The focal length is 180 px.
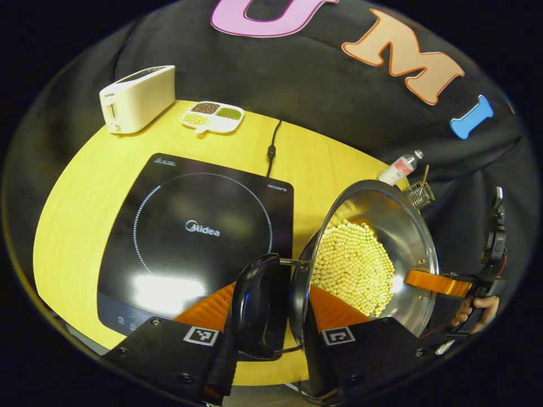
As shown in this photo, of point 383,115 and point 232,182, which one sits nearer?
point 232,182

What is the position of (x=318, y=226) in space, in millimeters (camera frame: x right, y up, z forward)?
(96, -53, 356)

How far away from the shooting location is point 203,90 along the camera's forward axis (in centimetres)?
40.1

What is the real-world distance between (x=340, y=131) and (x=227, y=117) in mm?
349

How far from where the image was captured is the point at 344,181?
0.46 m

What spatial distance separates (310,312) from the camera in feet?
0.29

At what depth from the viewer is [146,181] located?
8.14 inches

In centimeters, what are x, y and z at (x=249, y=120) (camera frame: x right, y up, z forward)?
(-6.2, 27.2, 46.4)

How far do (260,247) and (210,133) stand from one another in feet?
1.11

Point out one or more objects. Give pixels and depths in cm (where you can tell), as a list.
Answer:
- steel pot (409, 237): 22.6 cm
- black induction cooktop (198, 226)
- yellow table (84, 186)
- white toaster (138, 98)

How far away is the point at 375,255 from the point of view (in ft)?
0.75

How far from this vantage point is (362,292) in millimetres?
193

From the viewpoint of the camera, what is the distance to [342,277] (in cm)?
19.1

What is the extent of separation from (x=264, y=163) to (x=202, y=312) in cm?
35.9

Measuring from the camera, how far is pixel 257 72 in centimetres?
34.9

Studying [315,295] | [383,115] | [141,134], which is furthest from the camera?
[383,115]

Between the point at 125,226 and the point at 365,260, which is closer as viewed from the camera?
the point at 125,226

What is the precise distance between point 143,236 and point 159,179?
0.312 feet
